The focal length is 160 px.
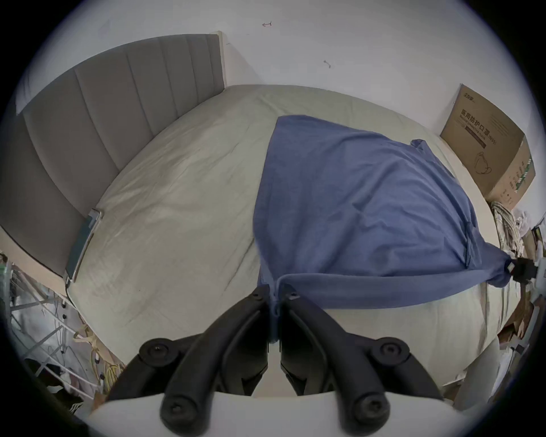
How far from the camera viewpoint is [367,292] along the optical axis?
0.143m

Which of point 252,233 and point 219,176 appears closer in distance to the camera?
point 252,233

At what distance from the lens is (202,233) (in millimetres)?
204

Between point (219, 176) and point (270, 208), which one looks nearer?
point (270, 208)

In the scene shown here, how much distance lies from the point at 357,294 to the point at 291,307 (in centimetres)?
10.8

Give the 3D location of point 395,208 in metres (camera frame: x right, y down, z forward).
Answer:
(0.209, -0.019, 0.225)

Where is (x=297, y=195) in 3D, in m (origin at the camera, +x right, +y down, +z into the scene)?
(0.036, -0.035, 0.237)

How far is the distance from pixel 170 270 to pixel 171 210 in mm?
100

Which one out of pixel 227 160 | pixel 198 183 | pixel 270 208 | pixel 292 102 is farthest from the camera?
pixel 292 102

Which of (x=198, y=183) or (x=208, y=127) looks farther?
(x=208, y=127)

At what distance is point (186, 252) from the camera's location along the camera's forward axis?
0.617ft

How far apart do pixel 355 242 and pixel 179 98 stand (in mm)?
709

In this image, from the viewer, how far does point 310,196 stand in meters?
0.237

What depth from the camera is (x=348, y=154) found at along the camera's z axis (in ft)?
1.007

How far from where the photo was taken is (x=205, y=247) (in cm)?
19.3

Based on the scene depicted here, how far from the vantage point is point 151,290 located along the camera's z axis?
0.157 m

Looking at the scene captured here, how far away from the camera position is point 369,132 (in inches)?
13.99

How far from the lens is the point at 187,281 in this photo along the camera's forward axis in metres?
0.168

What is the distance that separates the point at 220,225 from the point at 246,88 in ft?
2.763

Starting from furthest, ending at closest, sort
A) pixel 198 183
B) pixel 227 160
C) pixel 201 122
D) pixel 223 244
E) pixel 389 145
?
pixel 201 122, pixel 389 145, pixel 227 160, pixel 198 183, pixel 223 244

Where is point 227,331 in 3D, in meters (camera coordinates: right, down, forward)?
(-0.020, 0.049, 0.058)

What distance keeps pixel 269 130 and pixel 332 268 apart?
1.091 feet

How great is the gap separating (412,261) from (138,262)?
39.3 centimetres
